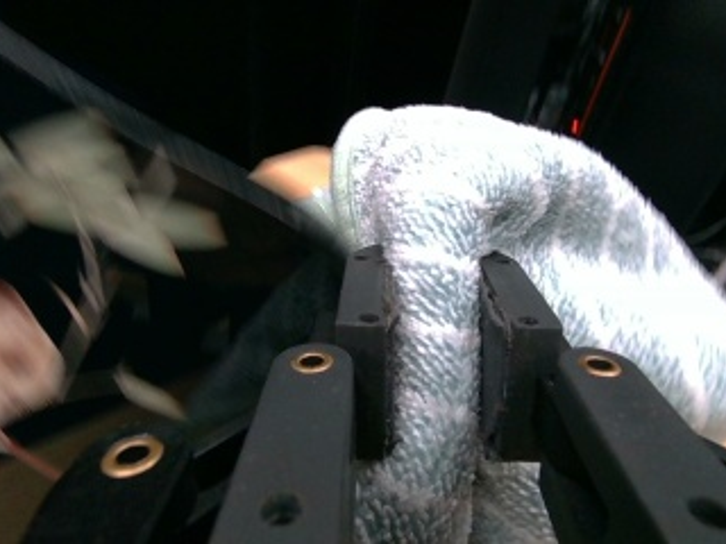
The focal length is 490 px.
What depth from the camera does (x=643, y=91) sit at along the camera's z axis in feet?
4.77

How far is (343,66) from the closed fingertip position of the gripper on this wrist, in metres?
1.32

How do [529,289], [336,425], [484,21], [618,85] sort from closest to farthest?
[336,425] < [529,289] < [484,21] < [618,85]

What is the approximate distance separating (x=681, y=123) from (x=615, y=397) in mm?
1586

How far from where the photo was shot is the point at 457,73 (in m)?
1.25

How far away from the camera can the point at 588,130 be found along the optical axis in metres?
1.67

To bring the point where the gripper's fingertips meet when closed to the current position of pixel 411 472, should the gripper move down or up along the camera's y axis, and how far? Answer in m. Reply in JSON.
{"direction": "down", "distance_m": 0.026}

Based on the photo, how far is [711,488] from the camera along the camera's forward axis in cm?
4.8

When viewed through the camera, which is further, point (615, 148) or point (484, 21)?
point (615, 148)

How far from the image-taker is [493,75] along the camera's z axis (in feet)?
4.25

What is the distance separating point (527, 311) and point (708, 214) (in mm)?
1742

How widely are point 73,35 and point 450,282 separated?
105.3 centimetres

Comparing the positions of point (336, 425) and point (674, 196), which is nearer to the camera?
point (336, 425)

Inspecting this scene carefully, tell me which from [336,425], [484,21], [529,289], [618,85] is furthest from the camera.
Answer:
[618,85]

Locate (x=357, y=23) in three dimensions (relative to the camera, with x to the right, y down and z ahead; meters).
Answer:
(-0.013, -0.625, 1.238)

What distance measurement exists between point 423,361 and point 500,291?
0.02 meters

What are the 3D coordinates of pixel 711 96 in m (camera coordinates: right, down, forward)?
(0.921, -0.465, 1.250)

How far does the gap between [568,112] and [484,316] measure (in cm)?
185.1

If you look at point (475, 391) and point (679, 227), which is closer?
point (475, 391)

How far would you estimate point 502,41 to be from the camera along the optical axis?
1.25 metres

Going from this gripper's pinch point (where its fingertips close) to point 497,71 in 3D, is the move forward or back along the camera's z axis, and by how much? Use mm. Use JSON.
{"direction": "forward", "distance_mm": 1178}

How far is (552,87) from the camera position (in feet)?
5.29

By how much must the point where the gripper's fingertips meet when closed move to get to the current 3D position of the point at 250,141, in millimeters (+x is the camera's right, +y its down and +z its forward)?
(-291, -332, 1124)

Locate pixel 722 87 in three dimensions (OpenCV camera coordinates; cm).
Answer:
(92.9, -47.8, 122.0)

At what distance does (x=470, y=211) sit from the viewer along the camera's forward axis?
0.311 feet

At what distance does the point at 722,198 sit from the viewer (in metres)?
1.42

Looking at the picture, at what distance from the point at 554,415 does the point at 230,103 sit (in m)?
1.20
